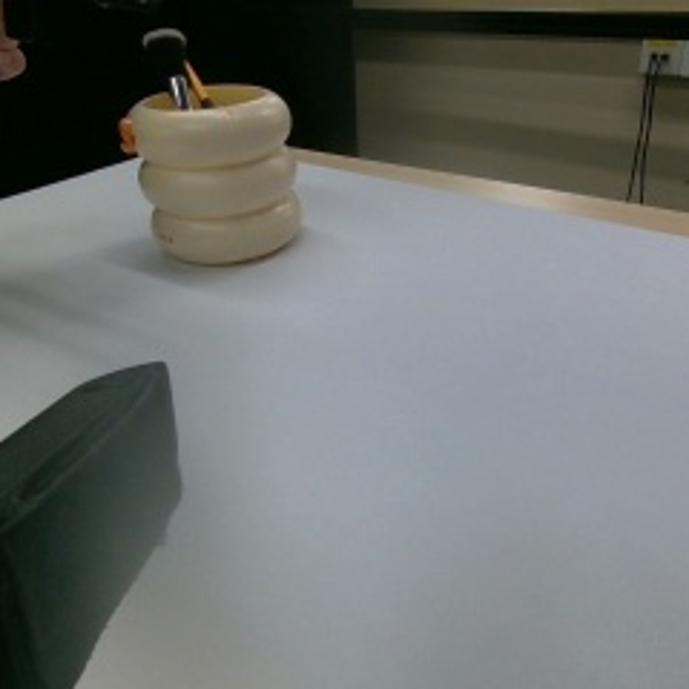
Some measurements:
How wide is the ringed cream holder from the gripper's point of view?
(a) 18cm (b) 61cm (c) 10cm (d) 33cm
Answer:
(c)
